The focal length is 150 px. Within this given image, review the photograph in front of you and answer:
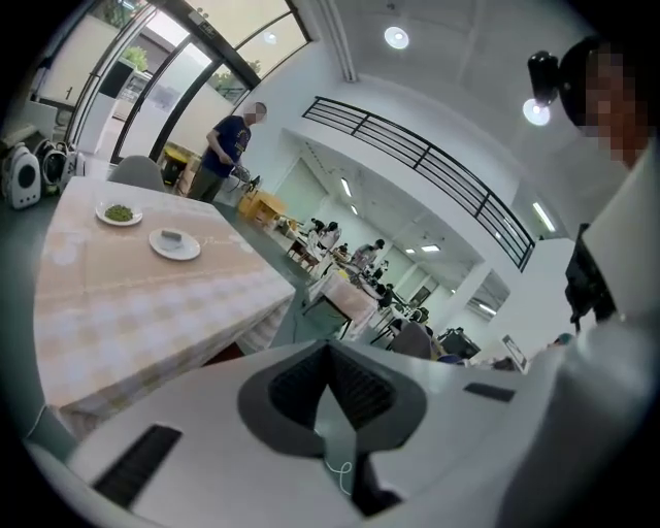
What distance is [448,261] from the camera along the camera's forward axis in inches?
158.53

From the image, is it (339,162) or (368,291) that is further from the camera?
(339,162)

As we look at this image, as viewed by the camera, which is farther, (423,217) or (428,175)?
(423,217)

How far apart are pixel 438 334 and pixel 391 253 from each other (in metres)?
3.23

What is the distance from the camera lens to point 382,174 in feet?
8.58

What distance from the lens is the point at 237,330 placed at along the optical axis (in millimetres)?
333

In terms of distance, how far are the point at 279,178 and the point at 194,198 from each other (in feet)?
11.10

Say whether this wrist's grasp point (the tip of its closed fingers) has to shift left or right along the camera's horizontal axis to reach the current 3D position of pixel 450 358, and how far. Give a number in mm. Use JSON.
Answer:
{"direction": "right", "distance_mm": 1422}

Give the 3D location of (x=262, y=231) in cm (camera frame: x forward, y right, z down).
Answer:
(365.7, -156.1, -81.5)

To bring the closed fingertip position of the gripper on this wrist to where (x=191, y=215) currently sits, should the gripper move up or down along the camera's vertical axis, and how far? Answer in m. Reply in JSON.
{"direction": "up", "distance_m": 0.258}

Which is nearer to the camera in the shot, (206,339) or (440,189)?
(206,339)

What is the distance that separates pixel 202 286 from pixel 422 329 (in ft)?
5.45

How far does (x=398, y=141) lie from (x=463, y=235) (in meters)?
2.25

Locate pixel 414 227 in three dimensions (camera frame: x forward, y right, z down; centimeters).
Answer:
(391.1, 244.7, -102.5)

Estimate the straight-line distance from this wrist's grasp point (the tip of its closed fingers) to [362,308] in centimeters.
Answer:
155.4

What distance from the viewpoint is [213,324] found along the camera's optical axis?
0.886 feet

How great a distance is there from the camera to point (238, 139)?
3.850 ft

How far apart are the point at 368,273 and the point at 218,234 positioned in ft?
5.60

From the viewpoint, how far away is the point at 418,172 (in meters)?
2.48

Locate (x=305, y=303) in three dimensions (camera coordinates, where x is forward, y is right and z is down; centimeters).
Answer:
(196.1, -25.5, 50.8)

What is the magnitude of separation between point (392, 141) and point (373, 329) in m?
3.80

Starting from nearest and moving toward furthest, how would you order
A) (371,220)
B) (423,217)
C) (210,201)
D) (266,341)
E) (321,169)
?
(266,341) < (210,201) < (423,217) < (321,169) < (371,220)

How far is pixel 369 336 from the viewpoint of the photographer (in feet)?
7.81

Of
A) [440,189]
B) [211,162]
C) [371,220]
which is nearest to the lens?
[211,162]

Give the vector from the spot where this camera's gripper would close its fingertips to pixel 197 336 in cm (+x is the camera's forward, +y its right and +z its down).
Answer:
(11.4, -24.4, 8.0)

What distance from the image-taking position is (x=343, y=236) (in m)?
5.49

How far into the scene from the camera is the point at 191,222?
47.7 cm
